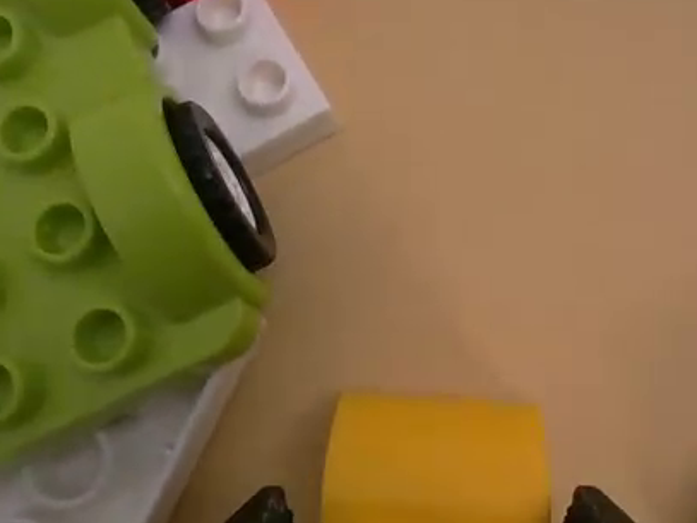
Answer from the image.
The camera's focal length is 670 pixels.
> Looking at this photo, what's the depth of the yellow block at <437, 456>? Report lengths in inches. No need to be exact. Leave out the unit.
3
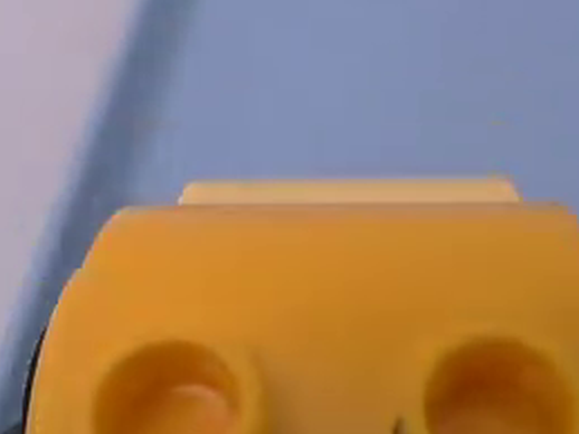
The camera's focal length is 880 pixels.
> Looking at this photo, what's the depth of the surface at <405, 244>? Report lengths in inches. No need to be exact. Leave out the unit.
3
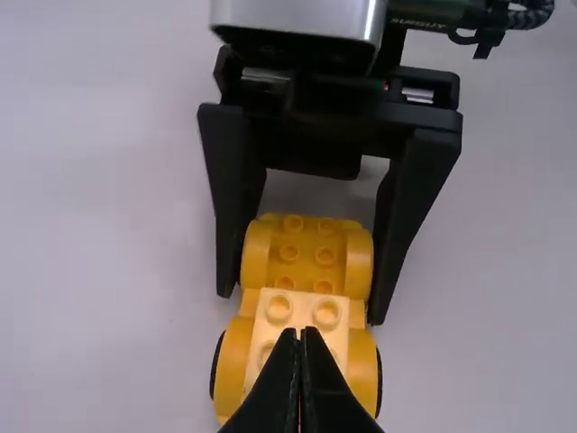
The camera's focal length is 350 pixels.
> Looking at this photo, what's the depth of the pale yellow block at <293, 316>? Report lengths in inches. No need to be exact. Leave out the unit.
5
